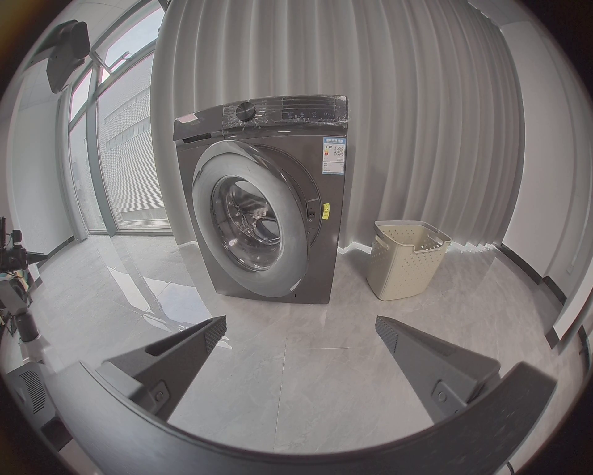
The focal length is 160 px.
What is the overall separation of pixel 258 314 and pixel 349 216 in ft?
2.738

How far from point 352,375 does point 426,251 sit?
0.591 meters

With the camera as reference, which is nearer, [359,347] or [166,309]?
[359,347]

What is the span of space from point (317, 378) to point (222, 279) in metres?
0.585

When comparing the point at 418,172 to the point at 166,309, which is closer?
the point at 166,309

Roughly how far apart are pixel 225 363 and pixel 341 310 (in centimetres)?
55.0

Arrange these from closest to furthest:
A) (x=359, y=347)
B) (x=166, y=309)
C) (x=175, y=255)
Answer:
(x=359, y=347)
(x=166, y=309)
(x=175, y=255)

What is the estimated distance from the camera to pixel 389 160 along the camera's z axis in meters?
0.881

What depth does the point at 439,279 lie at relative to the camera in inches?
32.58

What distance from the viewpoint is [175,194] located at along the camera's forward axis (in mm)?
1073

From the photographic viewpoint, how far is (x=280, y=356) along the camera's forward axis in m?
0.522

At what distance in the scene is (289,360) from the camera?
509 mm

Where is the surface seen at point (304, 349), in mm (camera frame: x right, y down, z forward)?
(29, 437, 550)

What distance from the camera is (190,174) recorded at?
49.1cm

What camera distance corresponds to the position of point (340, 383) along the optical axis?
42.2 centimetres

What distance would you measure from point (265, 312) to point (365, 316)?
0.470 meters

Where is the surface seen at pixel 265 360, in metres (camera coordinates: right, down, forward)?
(-0.117, 0.461, 0.504)

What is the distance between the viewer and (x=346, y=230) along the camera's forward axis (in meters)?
1.126

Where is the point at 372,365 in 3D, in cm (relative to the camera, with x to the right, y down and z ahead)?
(28.1, 47.8, 46.3)

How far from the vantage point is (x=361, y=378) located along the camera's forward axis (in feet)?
1.396

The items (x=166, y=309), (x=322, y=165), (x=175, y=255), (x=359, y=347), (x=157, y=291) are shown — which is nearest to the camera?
(x=322, y=165)

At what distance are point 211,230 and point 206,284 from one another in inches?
18.21

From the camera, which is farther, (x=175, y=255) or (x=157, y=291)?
(x=175, y=255)
